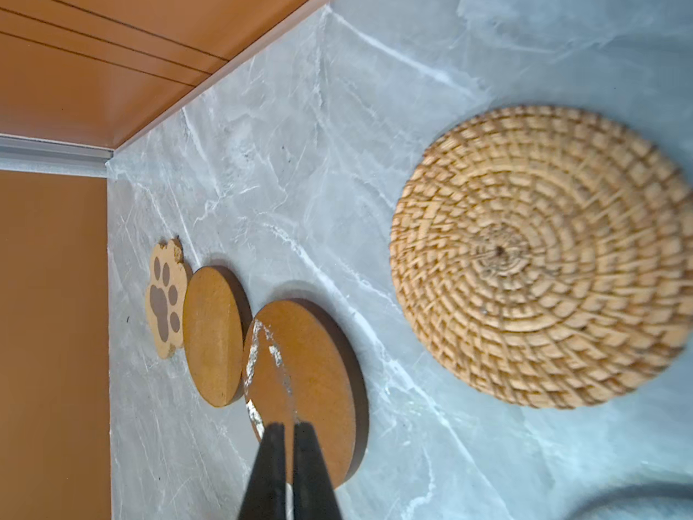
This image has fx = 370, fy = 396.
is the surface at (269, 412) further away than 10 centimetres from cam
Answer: yes
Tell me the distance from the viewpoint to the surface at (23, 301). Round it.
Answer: 53 centimetres
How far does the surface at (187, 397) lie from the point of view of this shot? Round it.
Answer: 37 centimetres
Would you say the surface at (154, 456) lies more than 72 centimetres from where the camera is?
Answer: no
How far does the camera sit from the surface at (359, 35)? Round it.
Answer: 20 centimetres
